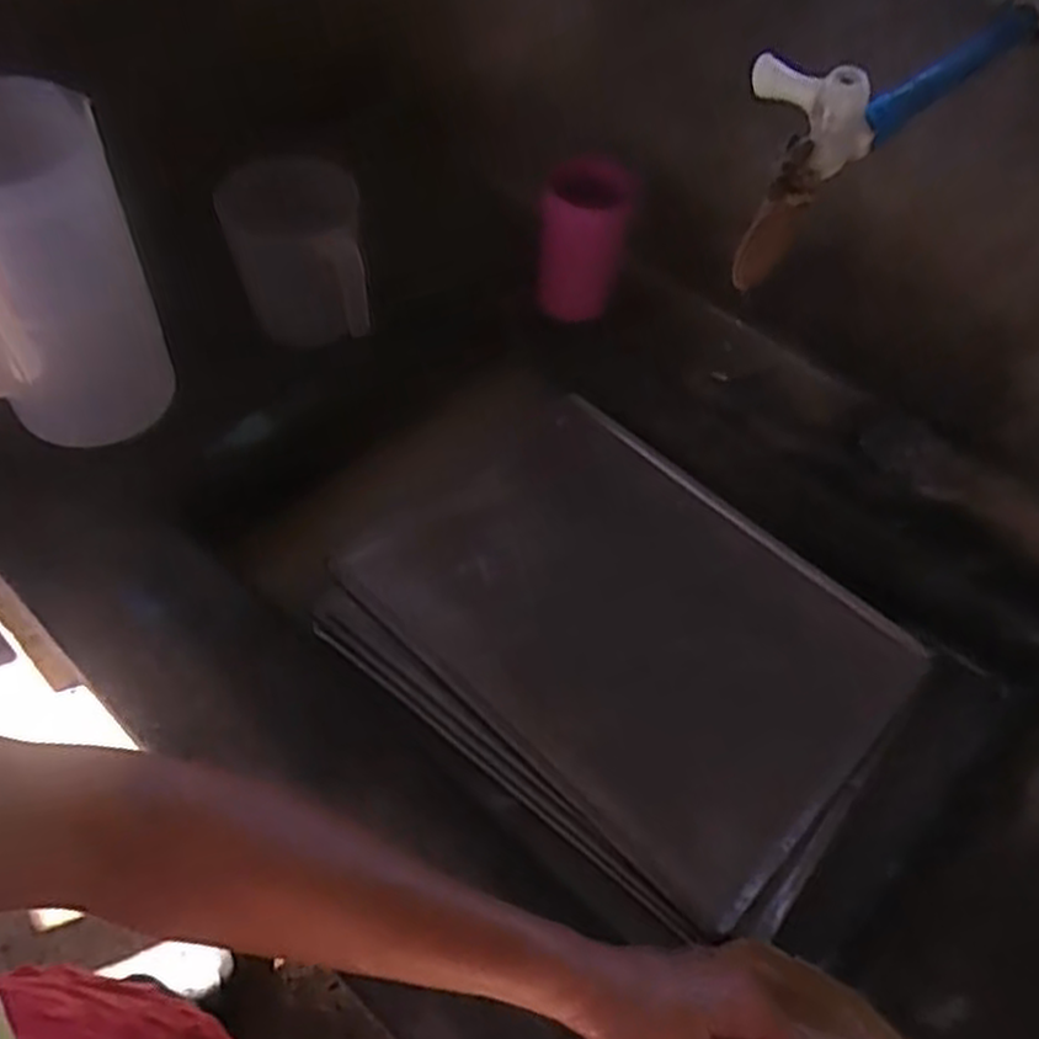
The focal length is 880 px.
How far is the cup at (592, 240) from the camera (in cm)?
90.7
